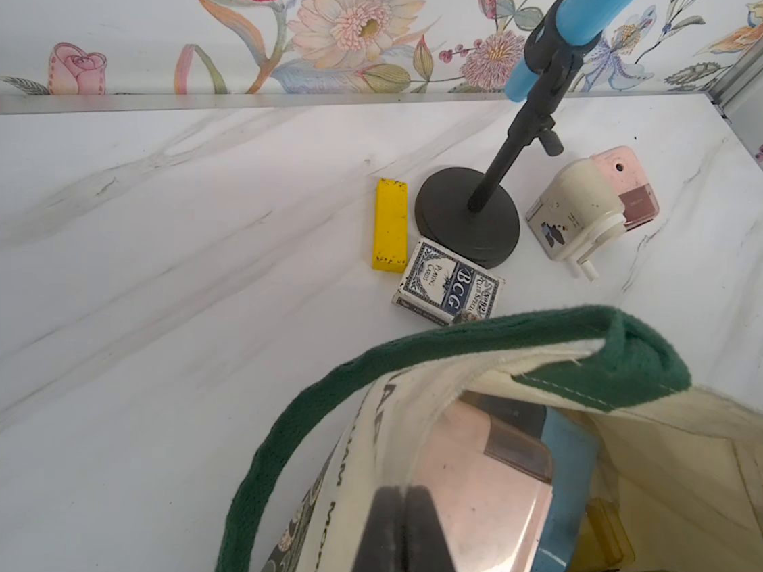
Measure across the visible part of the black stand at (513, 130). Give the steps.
Actual size ≈ 18.9 cm
Edge pixels: (450, 249), (563, 39)
Size in pixels = √((563 - 450)² + (249 - 39)²) = 238 px
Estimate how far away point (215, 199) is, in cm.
40.3
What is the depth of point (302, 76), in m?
0.498
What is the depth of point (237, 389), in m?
0.335
